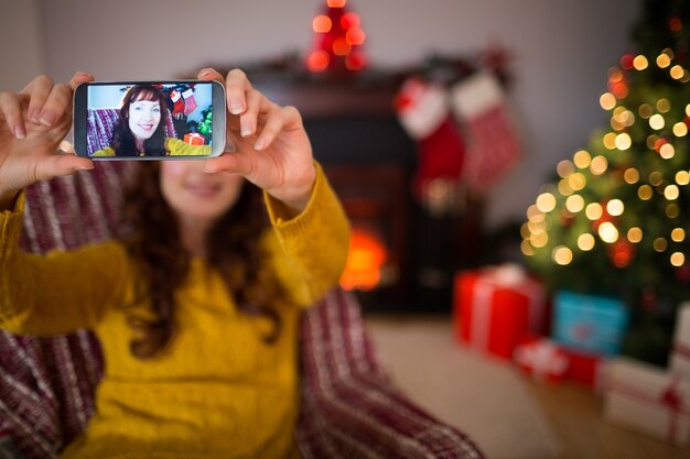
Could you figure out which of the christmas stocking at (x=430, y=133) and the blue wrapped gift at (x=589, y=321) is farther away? The christmas stocking.
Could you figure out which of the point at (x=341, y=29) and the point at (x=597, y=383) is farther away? The point at (x=341, y=29).
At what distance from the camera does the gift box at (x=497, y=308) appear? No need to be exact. ~212 centimeters.
